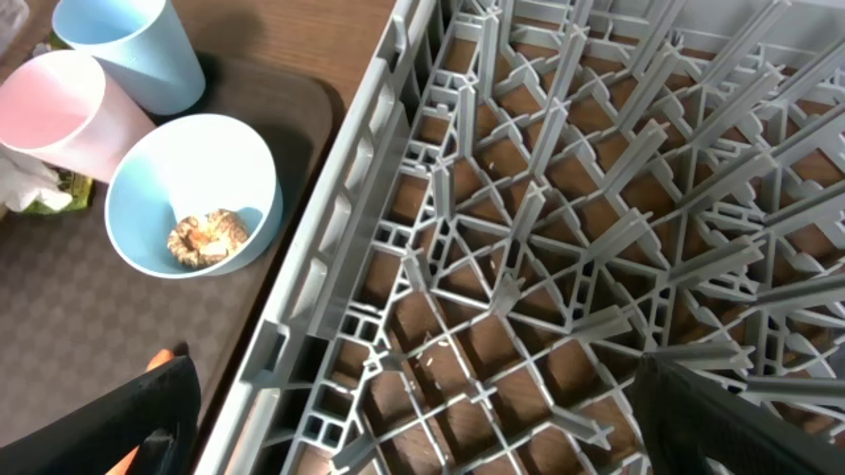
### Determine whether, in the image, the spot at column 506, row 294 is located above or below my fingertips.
above

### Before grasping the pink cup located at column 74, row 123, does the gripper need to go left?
yes

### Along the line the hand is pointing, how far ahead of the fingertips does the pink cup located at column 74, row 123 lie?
22.4 centimetres

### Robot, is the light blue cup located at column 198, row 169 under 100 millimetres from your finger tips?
no

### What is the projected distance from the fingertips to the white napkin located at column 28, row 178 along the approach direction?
24.1 centimetres

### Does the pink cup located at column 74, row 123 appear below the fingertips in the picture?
no

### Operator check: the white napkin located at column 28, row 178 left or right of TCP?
left

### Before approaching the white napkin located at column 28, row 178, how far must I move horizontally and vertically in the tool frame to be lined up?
left: 30.2 centimetres, then down: 2.5 centimetres

